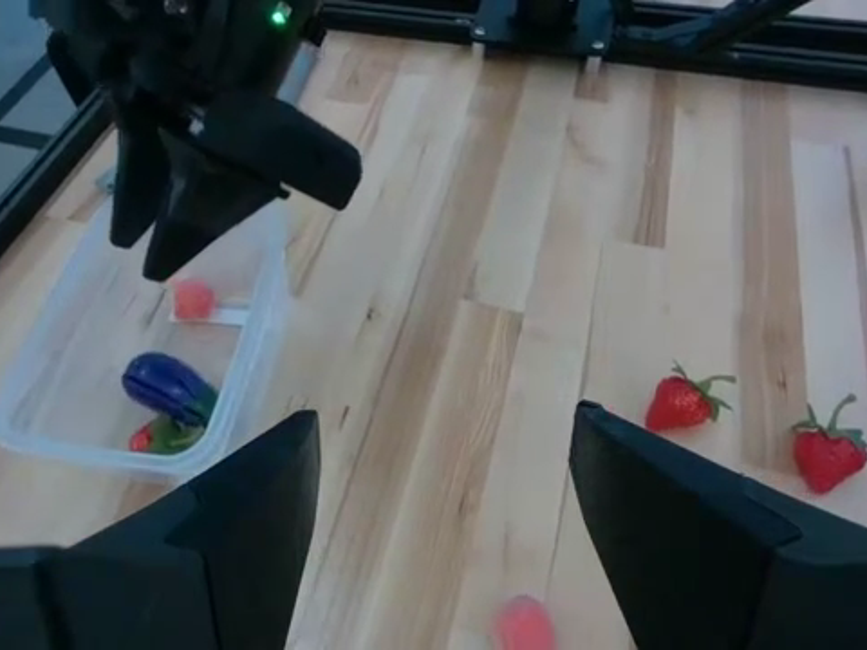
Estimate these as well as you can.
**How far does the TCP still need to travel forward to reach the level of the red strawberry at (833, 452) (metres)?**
0.174 m along the approach axis.

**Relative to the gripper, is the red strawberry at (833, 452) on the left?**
No.

